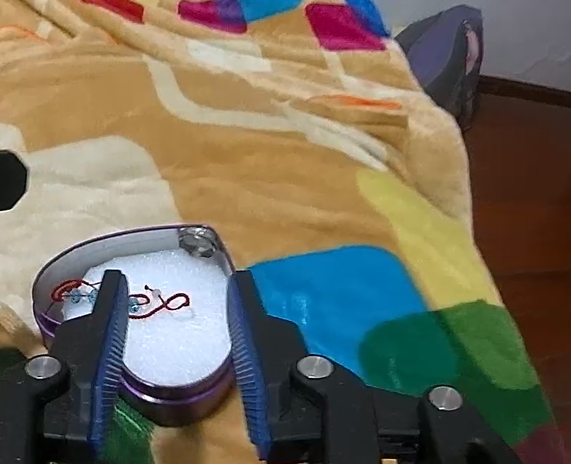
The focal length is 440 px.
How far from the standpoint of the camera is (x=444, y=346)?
0.752 ft

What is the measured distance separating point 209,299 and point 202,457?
0.244 feet

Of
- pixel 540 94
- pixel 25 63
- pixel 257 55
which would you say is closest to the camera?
pixel 25 63

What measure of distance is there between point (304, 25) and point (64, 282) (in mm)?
557

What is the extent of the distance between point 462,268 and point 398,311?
72mm

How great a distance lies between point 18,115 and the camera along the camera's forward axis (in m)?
0.292

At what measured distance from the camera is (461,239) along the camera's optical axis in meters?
0.307

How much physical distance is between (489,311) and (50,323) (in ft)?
0.825

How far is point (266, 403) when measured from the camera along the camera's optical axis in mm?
77

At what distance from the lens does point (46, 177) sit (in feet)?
0.898

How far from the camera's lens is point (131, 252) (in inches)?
8.60

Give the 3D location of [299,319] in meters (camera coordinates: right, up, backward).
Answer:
(0.009, -0.046, -0.227)

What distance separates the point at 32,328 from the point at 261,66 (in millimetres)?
466

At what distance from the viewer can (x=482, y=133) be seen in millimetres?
1438

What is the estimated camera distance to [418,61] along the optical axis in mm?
1253

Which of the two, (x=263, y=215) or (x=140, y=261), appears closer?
(x=140, y=261)

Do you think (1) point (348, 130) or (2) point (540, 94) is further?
(2) point (540, 94)

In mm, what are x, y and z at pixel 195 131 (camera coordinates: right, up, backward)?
(-66, 75, -315)

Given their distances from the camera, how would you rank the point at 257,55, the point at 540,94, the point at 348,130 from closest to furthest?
the point at 348,130
the point at 257,55
the point at 540,94

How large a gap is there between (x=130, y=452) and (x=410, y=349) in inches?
5.76

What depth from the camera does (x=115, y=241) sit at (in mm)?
214

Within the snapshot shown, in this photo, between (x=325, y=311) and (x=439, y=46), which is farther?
(x=439, y=46)

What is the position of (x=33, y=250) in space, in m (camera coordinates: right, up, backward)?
(-0.151, -0.014, -0.234)
